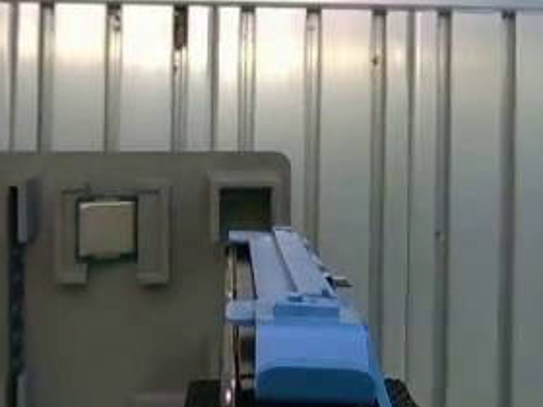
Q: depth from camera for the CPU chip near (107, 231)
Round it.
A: around 44 cm
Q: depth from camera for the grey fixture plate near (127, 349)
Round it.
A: around 46 cm
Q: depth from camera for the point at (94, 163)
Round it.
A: around 45 cm
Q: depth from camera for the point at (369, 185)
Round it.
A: around 47 cm
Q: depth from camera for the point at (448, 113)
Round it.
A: around 47 cm
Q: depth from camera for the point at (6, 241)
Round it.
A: around 43 cm
